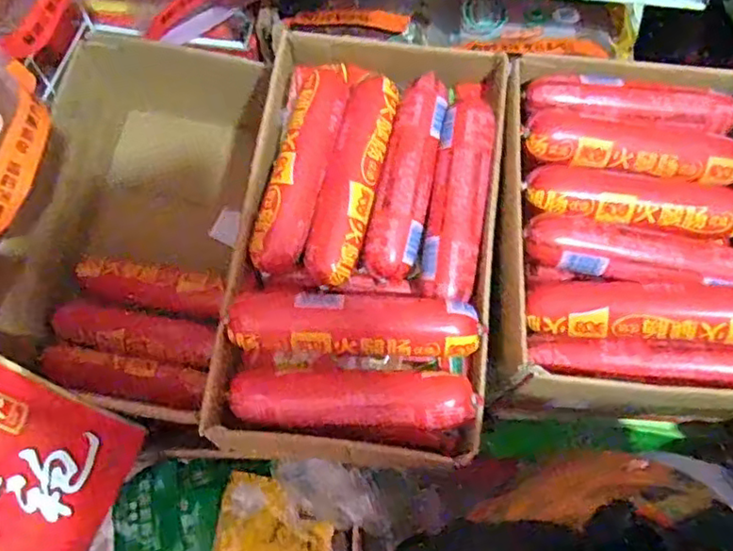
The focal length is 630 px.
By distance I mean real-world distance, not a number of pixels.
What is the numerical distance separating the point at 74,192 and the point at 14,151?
244mm

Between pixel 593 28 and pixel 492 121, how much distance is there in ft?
0.71

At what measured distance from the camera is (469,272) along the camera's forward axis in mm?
493

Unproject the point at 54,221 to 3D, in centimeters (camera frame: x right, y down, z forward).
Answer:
(-30.2, -5.2, 61.0)

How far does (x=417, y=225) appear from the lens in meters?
0.51

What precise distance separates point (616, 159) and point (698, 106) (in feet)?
0.29

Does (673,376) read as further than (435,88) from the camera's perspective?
No

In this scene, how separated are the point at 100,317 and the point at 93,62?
251 mm

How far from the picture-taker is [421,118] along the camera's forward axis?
517mm

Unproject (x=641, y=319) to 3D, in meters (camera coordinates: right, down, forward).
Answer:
(0.202, 0.032, 0.464)

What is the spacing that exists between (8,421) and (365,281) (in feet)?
0.96

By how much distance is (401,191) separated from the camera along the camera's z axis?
0.51m

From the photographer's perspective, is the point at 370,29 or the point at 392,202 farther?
the point at 370,29

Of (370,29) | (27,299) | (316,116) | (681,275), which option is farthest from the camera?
(370,29)

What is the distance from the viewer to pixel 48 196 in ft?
1.98

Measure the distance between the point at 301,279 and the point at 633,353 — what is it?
0.26 metres

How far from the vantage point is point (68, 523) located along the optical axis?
50.9 centimetres

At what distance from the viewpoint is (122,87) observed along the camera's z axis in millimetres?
655

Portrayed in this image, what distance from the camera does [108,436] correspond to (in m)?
0.53

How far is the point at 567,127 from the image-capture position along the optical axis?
1.646 feet

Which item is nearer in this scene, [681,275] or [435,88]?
[681,275]

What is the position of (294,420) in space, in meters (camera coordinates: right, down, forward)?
(-0.054, 0.108, 0.471)

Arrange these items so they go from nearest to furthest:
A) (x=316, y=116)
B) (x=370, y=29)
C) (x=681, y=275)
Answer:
(x=681, y=275) < (x=316, y=116) < (x=370, y=29)
